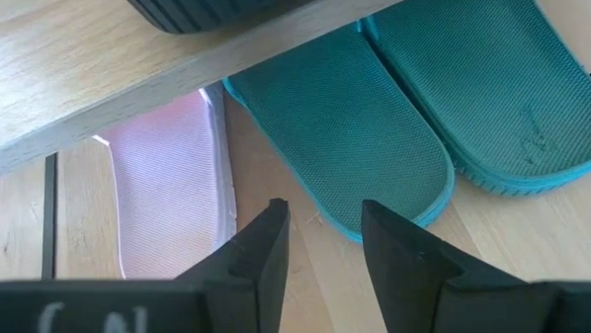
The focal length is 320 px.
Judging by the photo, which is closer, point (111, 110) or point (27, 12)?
point (111, 110)

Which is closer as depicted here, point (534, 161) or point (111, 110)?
point (111, 110)

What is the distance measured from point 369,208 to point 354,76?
0.135 m

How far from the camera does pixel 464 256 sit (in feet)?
0.225

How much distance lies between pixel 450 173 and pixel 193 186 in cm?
16.6

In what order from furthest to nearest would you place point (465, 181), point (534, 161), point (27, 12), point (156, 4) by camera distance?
1. point (465, 181)
2. point (534, 161)
3. point (27, 12)
4. point (156, 4)

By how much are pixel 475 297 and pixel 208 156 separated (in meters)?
0.203

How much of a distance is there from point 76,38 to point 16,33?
3.3 centimetres

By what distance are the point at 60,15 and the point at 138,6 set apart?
0.220 feet

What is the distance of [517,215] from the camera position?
184mm

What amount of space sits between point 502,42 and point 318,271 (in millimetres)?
183

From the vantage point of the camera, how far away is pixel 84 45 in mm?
103

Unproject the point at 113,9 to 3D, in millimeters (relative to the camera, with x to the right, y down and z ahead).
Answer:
(-60, -52, 105)

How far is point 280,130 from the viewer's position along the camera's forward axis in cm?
21.4

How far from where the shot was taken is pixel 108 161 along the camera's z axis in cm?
29.3

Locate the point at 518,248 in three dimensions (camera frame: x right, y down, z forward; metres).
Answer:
(0.127, 0.047, 0.178)

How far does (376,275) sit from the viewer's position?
3.60 inches

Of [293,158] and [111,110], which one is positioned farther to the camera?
[293,158]

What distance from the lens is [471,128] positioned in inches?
7.11

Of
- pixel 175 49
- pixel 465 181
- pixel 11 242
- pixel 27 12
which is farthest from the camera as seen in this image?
pixel 11 242

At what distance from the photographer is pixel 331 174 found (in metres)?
0.196

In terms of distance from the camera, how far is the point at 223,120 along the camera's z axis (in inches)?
10.11

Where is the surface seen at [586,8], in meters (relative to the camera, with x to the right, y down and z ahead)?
(0.198, -0.108, 0.213)
